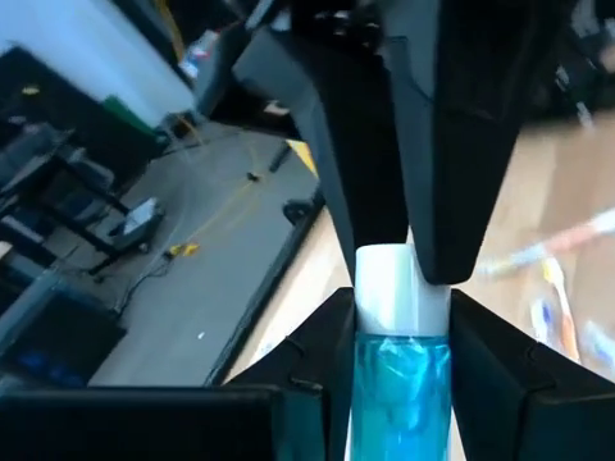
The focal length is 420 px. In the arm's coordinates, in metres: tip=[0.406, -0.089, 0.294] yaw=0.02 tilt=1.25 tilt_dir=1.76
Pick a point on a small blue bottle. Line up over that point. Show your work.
Small blue bottle: at (400, 402)
Going straight down, the gripper lands at: (395, 306)
Offset right in the image ≈ -0.001 m
Offset up in the image ≈ -0.026 m
Image right, in the arm's axes = (cos(yaw), sin(yaw)) = (cos(0.02), sin(0.02)) = (1.000, 0.020)
Image up, in the arm's axes = (-sin(yaw), cos(yaw)) = (-0.020, 1.000)
Move = offset right × image right + offset up × image up = -0.001 × (1.000, 0.020) + (-0.026) × (-0.020, 1.000) = (0.000, -0.026) m
Goal = tip + move = (0.406, -0.089) + (0.000, -0.026) = (0.406, -0.115) m
Length of the move = √(0.000² + (-0.026)²) = 0.026 m
Lined up to begin with (within 0.02 m)? 0.026 ≥ 0.02, so no
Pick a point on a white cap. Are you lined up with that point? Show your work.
White cap: at (402, 305)
Going straight down, the gripper lands at: (395, 306)
Offset right in the image ≈ 0.007 m
Offset up in the image ≈ -0.011 m
Image right, in the arm's axes = (cos(yaw), sin(yaw)) = (cos(0.02), sin(0.02)) = (1.000, 0.020)
Image up, in the arm's axes = (-sin(yaw), cos(yaw)) = (-0.020, 1.000)
Move = offset right × image right + offset up × image up = 0.007 × (1.000, 0.020) + (-0.011) × (-0.020, 1.000) = (0.007, -0.011) m
Goal = tip + move = (0.406, -0.089) + (0.007, -0.011) = (0.413, -0.100) m
Length of the move = √(0.007² + (-0.011)²) = 0.013 m
Lined up (within 0.02 m)? 0.013 < 0.02, so yes
